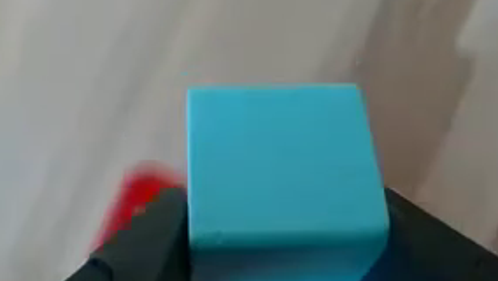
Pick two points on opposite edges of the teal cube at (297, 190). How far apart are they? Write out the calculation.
True span ~ 3.0 cm
Edge pixels: (187, 193), (382, 189)
Apparent span = sqrt((382 - 187)**2 + (193 - 189)**2) = 195 px
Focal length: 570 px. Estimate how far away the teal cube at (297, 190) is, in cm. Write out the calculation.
Distance = focal length * true span / apparent span = 570 * 3.0 / 195 = 8.8 cm
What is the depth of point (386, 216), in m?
0.086
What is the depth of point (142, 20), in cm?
25.7
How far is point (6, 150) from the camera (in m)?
0.270
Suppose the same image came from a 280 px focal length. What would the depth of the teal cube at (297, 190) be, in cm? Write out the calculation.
Distance = focal length * true span / apparent span = 280 * 3.0 / 195 = 4.3 cm
